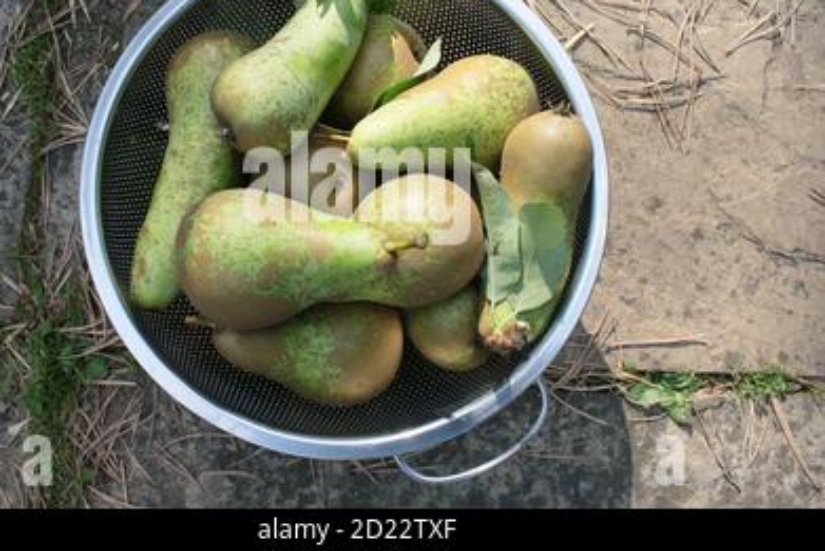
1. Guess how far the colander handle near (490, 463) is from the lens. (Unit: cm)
76.2
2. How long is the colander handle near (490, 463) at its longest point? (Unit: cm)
7.0
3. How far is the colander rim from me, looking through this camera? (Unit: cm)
75.1
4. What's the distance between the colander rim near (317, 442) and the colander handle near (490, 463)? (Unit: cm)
8.1
